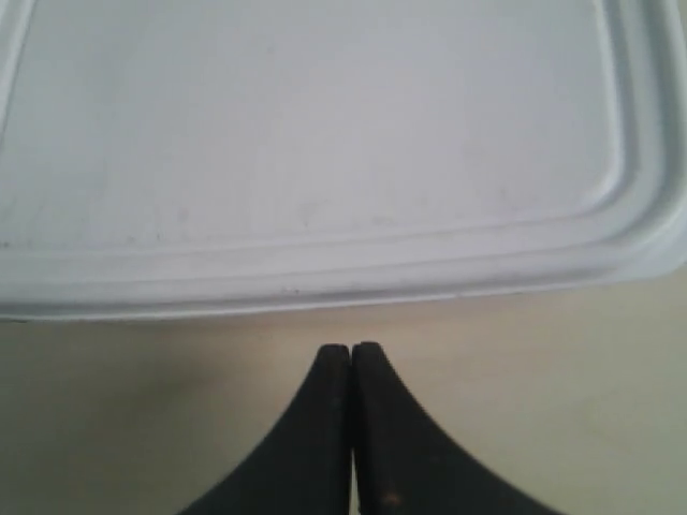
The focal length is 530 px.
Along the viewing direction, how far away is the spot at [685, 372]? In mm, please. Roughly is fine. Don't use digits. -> One hundred fifty-four millimetres.
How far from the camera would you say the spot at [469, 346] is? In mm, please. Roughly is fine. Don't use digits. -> One hundred seventy millimetres.
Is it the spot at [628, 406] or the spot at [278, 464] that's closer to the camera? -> The spot at [278, 464].
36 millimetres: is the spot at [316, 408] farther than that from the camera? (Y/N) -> Y.
